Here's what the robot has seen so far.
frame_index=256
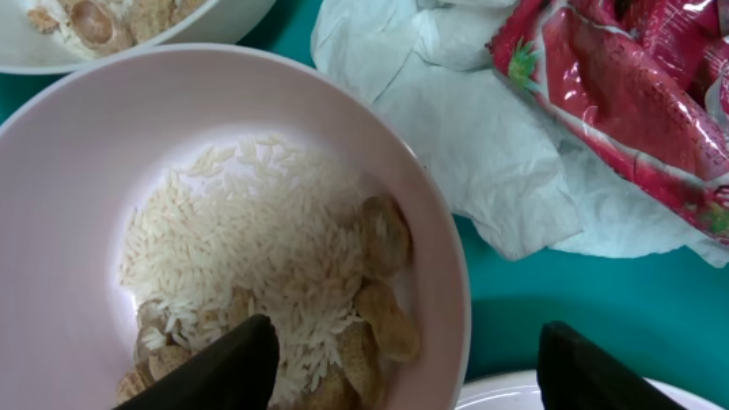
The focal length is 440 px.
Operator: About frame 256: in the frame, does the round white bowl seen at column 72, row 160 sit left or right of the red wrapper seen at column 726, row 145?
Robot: Left.
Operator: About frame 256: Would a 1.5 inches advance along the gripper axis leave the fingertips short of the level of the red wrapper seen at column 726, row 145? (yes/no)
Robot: No.
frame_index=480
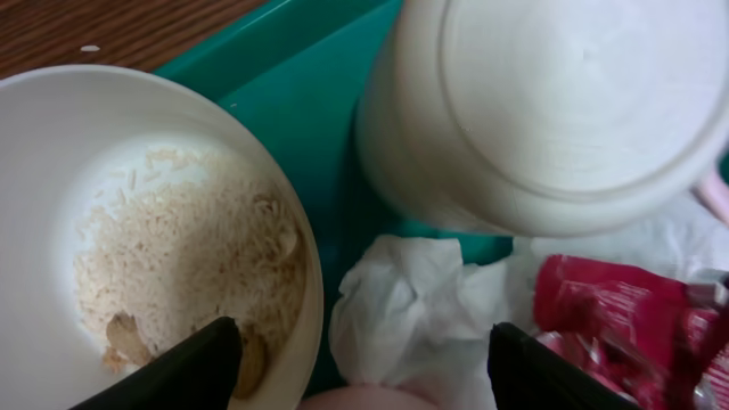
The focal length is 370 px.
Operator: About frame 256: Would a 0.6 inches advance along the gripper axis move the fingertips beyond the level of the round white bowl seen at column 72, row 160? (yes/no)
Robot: No.
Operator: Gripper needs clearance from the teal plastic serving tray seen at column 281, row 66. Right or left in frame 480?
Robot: Right.
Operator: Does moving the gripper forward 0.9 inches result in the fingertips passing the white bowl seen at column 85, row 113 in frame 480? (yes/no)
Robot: No.
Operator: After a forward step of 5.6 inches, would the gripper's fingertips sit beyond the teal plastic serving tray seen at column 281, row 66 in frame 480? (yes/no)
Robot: Yes.
